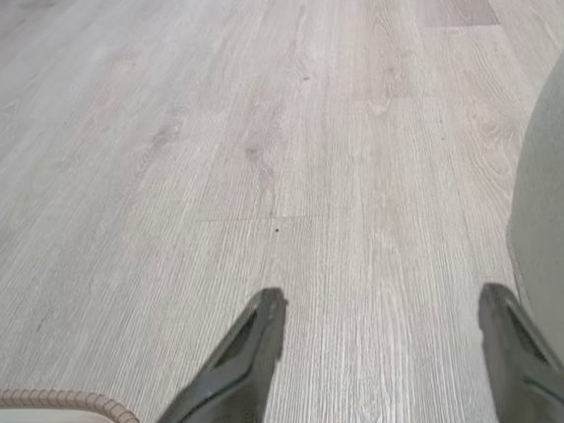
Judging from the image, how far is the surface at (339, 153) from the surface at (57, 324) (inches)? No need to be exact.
17
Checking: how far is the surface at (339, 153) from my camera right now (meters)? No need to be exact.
0.78
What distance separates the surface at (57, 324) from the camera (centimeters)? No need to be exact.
63
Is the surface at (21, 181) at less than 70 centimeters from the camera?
no
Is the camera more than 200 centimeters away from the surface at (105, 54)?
no
